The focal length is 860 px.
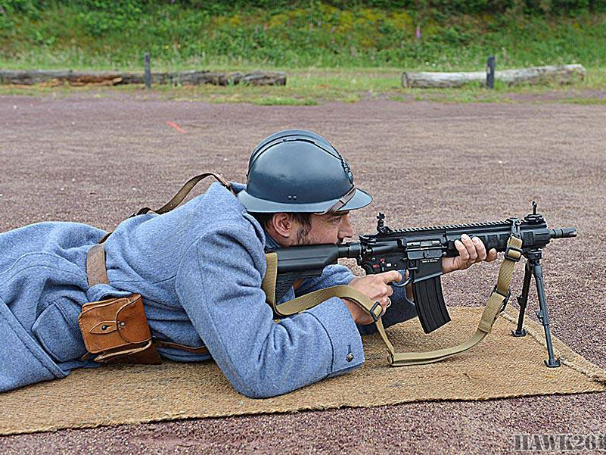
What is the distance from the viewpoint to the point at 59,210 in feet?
25.6

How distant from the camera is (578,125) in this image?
1466cm

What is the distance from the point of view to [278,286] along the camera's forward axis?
3.71m

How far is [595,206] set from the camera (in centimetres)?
809

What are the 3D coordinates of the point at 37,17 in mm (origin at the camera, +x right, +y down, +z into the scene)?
(-10118, -7985, 32845)

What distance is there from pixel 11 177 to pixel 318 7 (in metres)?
27.5

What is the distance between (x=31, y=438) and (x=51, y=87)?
19248mm

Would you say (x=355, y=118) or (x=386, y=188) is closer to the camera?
(x=386, y=188)

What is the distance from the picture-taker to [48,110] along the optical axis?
16468 millimetres

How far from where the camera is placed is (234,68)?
25176 mm

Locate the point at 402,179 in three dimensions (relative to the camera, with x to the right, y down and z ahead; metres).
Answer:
(1.11, -0.54, 9.59)

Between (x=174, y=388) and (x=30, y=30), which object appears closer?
(x=174, y=388)

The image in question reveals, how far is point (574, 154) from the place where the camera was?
1150 cm

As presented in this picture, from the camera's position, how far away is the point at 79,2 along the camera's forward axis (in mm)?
34271

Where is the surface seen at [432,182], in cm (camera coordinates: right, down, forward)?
(141, -49, 937)

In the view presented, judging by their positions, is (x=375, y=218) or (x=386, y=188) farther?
(x=386, y=188)

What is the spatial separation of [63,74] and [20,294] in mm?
19372

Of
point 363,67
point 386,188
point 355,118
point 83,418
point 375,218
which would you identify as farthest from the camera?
point 363,67

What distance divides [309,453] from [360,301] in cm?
80

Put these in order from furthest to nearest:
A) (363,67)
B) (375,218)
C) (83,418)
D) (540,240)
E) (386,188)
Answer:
(363,67) → (386,188) → (375,218) → (540,240) → (83,418)

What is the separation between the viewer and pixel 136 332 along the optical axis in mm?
3591

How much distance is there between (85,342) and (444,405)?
4.89 ft

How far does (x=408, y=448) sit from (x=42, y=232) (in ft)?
6.31
